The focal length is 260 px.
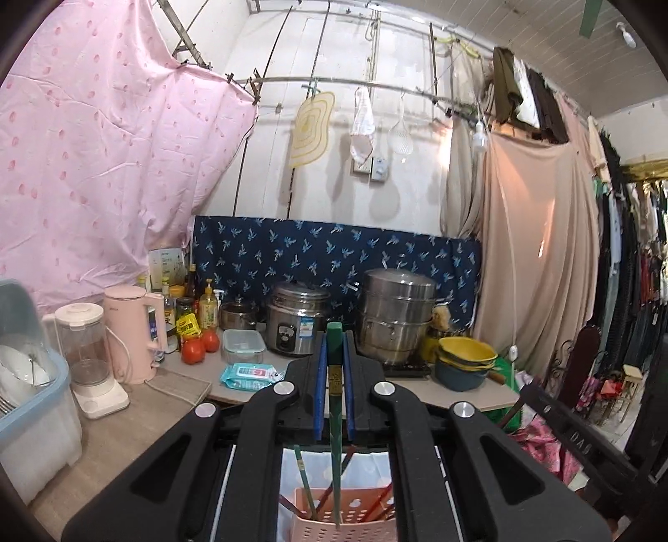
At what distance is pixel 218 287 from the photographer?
1.206 meters

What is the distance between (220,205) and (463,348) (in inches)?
52.11

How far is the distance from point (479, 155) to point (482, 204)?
26.8 cm

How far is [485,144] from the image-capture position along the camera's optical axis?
88.7 cm

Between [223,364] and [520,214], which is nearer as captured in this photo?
[223,364]

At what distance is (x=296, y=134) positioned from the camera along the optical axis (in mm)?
1063

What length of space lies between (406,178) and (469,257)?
0.529 metres

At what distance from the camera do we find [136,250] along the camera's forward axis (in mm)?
744

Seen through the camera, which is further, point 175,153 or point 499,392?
point 175,153

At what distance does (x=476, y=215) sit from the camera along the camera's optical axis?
114.9 cm

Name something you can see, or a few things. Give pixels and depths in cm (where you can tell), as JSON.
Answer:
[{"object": "grey counter", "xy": [125, 434]}, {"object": "perforated pink plastic utensil basket", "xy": [330, 528]}, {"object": "steel rice cooker", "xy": [297, 319], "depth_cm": 89.8}, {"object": "pale blue plastic dish rack", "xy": [40, 388]}, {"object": "clear jug", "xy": [90, 359]}, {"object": "dark green chopstick", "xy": [335, 417]}]

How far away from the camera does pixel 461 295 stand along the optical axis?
44.13 inches

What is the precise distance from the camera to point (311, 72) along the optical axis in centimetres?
116.1

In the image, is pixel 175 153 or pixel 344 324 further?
pixel 344 324

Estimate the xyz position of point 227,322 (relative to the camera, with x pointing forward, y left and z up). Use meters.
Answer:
(1.030, 0.463, -0.223)

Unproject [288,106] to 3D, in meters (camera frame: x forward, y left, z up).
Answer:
(1.182, 0.253, 0.898)

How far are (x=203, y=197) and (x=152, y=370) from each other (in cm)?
84.8

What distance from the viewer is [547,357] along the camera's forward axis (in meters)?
0.968
